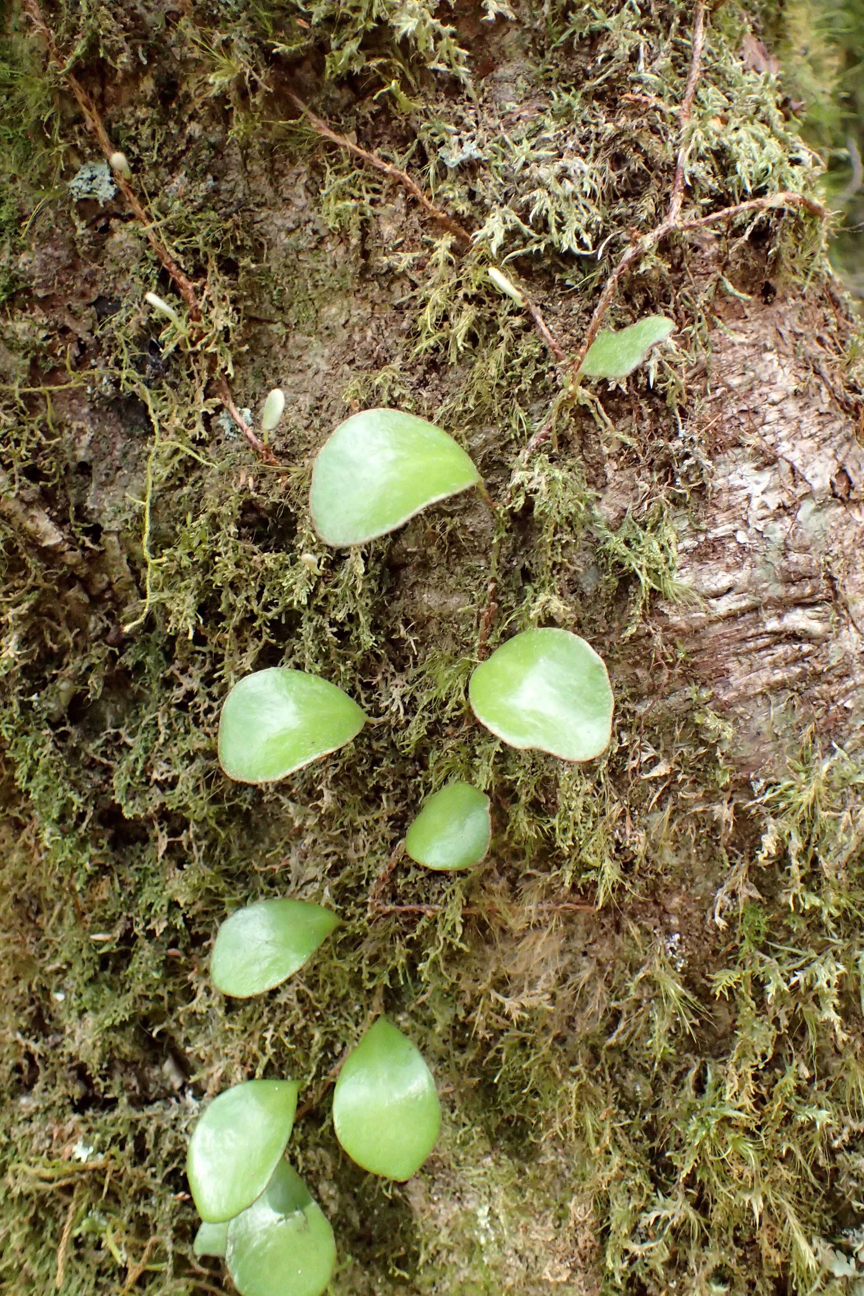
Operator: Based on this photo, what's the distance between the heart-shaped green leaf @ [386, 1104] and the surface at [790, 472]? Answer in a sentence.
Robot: I get 11.2cm.
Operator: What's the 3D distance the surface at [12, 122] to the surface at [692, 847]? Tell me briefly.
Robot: Close to 16.6cm.
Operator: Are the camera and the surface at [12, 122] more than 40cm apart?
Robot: No.
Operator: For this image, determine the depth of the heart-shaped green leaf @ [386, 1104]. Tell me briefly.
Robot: About 13.2cm.
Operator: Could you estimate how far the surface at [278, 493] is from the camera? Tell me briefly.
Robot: 15.9cm, roughly.
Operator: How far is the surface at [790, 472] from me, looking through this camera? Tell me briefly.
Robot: 14.5cm or so.
